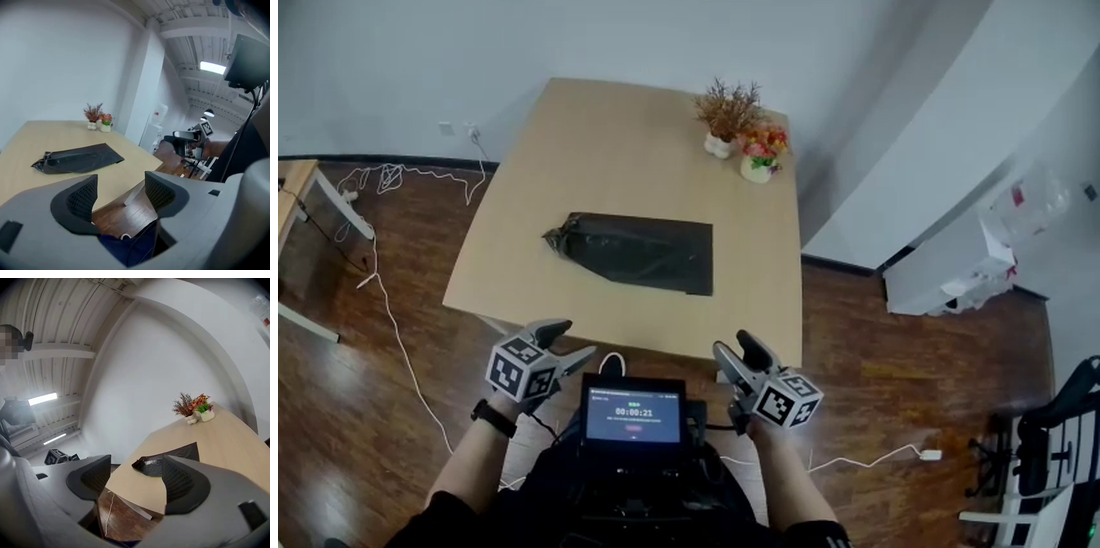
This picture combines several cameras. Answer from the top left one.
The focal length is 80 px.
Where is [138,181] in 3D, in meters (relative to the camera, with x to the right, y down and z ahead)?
(0.025, 0.229, 0.368)

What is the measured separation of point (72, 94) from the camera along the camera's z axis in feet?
2.276

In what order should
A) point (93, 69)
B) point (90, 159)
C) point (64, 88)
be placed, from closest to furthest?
point (90, 159), point (64, 88), point (93, 69)

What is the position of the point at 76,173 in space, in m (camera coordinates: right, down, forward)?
(-0.250, 0.176, 0.272)

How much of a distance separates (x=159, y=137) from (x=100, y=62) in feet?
6.119

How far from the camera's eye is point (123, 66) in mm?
1005

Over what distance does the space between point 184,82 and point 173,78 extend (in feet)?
4.968

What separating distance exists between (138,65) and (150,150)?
179.0 centimetres

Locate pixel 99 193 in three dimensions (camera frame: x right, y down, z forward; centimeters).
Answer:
(-12.6, 22.6, 24.2)

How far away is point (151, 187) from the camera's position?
81 millimetres

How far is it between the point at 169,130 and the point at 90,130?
3.985 m

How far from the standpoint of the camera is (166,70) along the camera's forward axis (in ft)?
6.444

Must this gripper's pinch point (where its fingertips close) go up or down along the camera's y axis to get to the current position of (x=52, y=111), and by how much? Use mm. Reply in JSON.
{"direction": "up", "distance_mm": 331}

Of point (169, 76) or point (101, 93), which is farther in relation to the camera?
point (169, 76)

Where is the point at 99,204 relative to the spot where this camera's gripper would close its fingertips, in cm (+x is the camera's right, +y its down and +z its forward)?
(-9.9, 19.3, 9.5)

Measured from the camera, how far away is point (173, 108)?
3.313 metres

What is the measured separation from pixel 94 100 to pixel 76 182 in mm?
1138

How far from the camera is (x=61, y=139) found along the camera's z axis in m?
0.425

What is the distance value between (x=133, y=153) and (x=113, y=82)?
1.062 metres

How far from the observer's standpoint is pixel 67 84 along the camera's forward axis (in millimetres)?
598

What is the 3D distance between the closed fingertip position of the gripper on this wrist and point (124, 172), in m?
0.321

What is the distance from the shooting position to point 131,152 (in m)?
0.590

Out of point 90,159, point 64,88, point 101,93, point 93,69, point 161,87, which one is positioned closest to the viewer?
point 90,159

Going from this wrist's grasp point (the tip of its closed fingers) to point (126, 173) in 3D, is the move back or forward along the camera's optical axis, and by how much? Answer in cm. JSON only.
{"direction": "forward", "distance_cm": 28.2}

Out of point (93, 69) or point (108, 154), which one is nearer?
point (108, 154)

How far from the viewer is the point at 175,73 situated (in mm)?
2386

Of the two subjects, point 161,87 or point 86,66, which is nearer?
point 86,66
